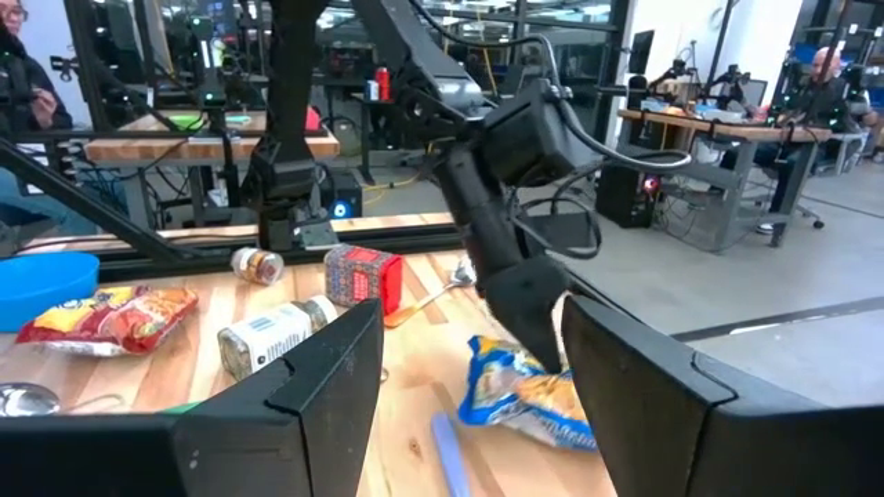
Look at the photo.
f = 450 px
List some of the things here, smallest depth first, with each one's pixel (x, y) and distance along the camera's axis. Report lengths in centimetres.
1. blue marker: [450, 459]; 33.9 cm
2. small spice bottle: [247, 345]; 39.7 cm
3. red snack bag: [115, 322]; 41.4 cm
4. blue bowl: [31, 286]; 50.5 cm
5. red patterned box: [354, 275]; 52.0 cm
6. black computer tower: [627, 198]; 344.3 cm

